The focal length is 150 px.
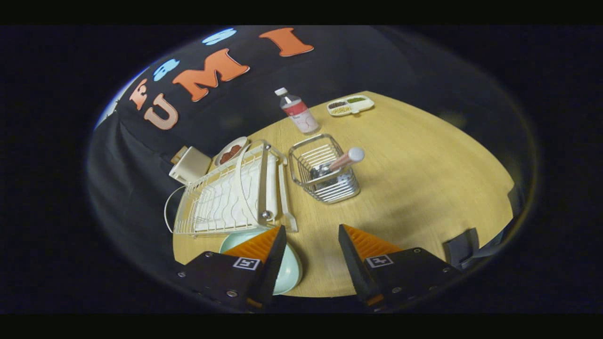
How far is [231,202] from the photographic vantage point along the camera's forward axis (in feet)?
1.323

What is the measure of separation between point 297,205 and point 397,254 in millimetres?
254

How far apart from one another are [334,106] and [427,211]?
453mm

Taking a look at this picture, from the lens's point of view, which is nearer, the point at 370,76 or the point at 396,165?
the point at 396,165

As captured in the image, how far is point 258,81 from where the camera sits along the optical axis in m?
0.506

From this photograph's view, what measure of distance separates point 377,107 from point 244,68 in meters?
0.540

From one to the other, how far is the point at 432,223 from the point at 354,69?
68.7cm

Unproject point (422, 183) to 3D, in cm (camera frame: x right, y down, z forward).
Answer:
(21.3, 1.6, 22.4)

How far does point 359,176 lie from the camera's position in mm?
297

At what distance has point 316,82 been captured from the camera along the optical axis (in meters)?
0.537

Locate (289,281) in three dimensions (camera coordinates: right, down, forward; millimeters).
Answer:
(-26, 203, 198)

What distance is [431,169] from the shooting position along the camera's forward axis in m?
0.230

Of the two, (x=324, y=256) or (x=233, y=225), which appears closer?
(x=324, y=256)

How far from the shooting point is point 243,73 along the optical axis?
461 mm

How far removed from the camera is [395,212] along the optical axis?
0.722 ft

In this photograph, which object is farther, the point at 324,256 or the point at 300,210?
the point at 300,210

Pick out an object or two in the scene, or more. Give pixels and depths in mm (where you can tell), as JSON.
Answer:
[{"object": "wire basket", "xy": [325, 180]}, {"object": "desk", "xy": [414, 179], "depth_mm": 237}, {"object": "divided snack tray", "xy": [351, 105], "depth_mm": 435}, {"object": "spoon", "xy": [346, 159], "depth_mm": 151}, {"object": "plate", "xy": [292, 270], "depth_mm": 210}, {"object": "cream box", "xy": [191, 165], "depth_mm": 559}]

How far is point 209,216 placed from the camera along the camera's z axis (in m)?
0.412
